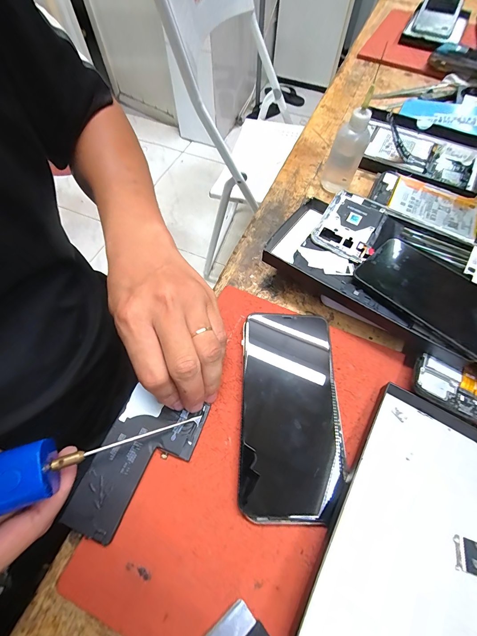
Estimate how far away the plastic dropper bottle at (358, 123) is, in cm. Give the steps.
Endpoints: (379, 64), (322, 189)
Real size ≈ 15.5 cm
Size in the image = √((379 − 322)² + (189 − 64)²) = 137 px
Focal length ≈ 280 px
Depth = focal length × real size / size in the image = 280 × 15.5 / 137 = 31.7 cm
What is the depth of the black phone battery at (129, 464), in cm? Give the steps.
Endpoints: (209, 405), (82, 536)
Real size ≈ 13.5 cm
Size in the image = √((209 − 82)² + (536 − 405)²) = 182 px
Depth = focal length × real size / size in the image = 280 × 13.5 / 182 = 20.8 cm
